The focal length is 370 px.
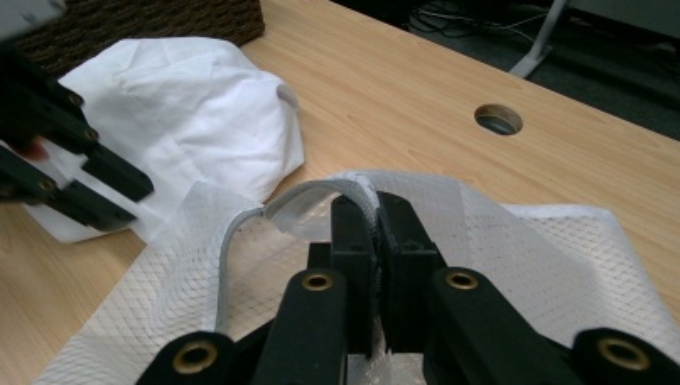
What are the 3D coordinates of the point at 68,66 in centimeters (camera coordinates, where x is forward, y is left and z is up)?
(32.7, 24.5, 11.3)

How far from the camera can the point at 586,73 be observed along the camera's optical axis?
1.505 m

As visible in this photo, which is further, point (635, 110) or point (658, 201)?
point (635, 110)

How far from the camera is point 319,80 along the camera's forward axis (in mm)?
421

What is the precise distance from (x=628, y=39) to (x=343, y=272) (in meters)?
2.087

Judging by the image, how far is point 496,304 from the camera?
0.062 metres

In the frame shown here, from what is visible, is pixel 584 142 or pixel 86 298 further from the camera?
pixel 584 142

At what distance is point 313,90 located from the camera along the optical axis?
0.410 m

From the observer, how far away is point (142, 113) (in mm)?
290

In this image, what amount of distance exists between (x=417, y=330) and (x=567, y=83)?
171.1 centimetres

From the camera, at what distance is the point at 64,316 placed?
0.825 ft

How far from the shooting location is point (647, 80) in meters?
1.489

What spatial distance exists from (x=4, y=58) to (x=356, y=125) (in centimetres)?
26.9

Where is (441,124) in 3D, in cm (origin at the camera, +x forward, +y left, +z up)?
(38.1, -10.5, 7.1)

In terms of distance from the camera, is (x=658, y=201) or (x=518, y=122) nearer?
(x=658, y=201)

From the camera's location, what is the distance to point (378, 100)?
40.3 centimetres

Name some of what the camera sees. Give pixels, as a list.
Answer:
- bag (318, 196)

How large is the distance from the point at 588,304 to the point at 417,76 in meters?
0.291
